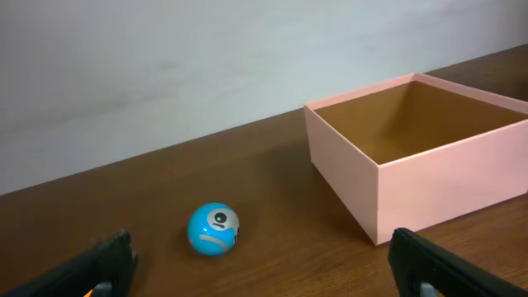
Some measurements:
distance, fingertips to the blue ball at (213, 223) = 0.205 m.
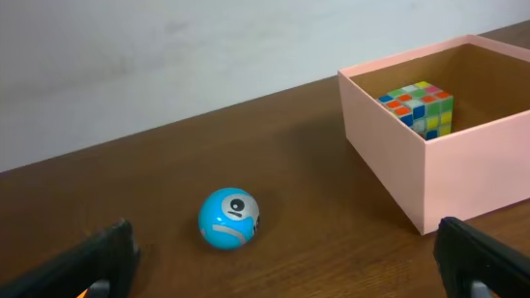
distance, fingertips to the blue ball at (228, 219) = 0.202 m.
